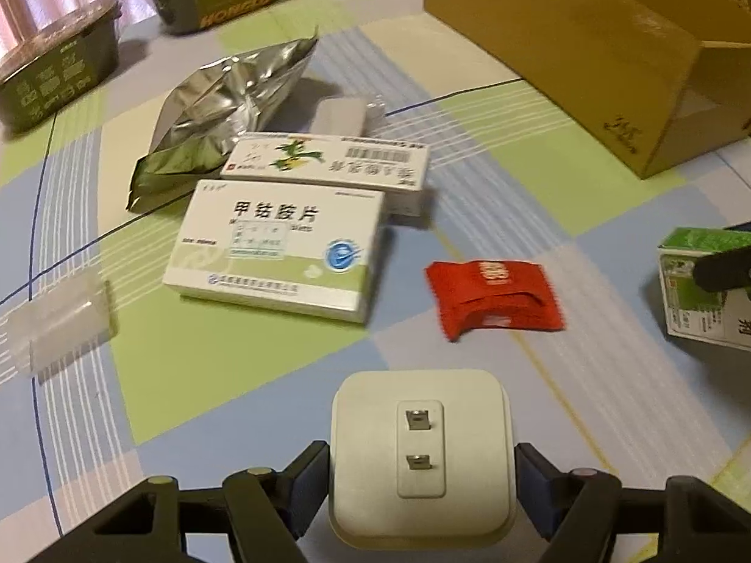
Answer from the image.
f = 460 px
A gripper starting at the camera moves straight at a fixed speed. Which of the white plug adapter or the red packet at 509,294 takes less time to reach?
the white plug adapter
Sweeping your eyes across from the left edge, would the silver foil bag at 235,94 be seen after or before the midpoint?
before
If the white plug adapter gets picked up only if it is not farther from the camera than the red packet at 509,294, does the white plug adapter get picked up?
yes
